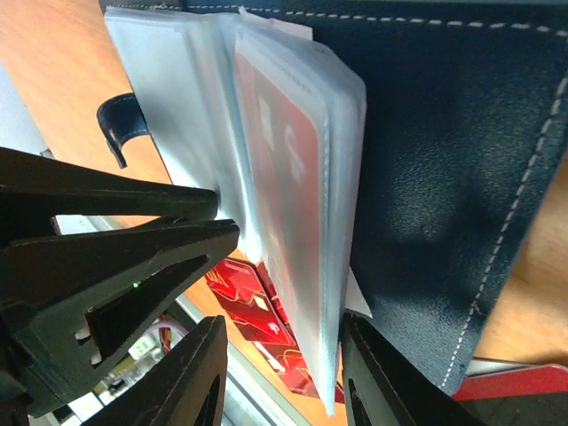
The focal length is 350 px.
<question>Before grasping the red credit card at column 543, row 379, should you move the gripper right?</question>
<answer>Yes</answer>
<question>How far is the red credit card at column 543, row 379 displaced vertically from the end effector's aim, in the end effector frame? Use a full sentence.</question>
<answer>The up/down offset of the red credit card at column 543, row 379 from the tool axis, in the gripper's own frame, is 0.1 cm down.</answer>
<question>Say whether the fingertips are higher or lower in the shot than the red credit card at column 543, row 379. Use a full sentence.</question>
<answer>In the shot, the fingertips appear higher than the red credit card at column 543, row 379.</answer>
